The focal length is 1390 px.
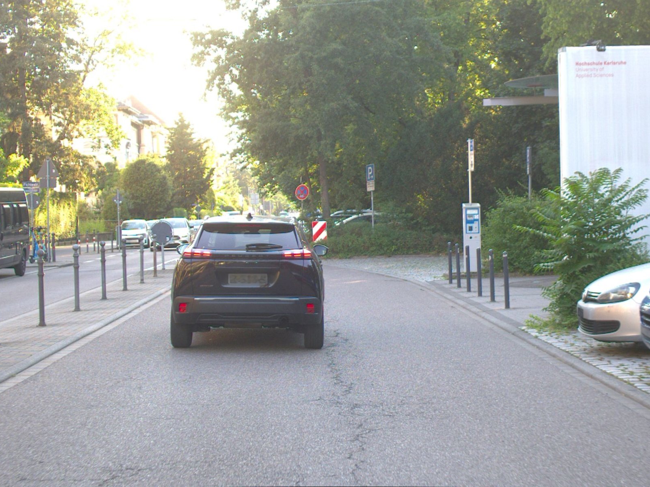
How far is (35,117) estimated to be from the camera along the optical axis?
78645 mm

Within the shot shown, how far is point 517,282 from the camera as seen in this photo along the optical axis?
30.4 meters

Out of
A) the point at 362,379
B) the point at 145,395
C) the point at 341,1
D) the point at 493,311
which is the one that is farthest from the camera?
the point at 341,1

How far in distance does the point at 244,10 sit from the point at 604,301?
4020 centimetres

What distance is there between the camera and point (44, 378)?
12986 mm

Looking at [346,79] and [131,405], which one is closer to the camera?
[131,405]

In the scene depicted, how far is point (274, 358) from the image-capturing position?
1508 centimetres

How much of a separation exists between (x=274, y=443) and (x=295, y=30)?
133ft

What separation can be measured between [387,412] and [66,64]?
233 feet

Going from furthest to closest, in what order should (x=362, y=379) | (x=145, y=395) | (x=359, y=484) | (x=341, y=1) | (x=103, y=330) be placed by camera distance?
(x=341, y=1) > (x=103, y=330) > (x=362, y=379) > (x=145, y=395) > (x=359, y=484)

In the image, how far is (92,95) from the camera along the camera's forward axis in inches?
3104

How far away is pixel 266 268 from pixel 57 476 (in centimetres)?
698

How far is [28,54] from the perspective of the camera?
258ft

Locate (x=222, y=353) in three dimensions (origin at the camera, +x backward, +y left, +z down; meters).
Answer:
(-15.48, 1.15, 1.21)

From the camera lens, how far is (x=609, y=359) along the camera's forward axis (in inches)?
569

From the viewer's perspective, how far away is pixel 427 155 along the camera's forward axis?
50077mm

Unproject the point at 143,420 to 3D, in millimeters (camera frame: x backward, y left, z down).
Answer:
(-10376, 1351, 1309)

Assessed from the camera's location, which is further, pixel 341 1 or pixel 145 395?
pixel 341 1

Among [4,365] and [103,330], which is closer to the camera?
[4,365]

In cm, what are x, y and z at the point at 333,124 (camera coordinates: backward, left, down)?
(-4787, -29, -406)

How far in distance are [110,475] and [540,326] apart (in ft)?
37.2

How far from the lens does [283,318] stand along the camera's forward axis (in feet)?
49.3

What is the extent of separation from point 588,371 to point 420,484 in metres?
6.38
